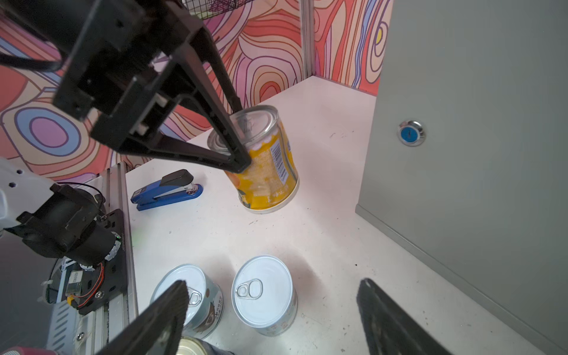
depth reading for the pale-lidded can at (204, 312) = 9.7 inches
the pale-lidded can at (204, 312) above/below tool axis (wrist cam) = down by 6.5 inches
forward gap from the gripper tips along the tool axis to the pull-tab lid at (188, 272) = 4.9 inches
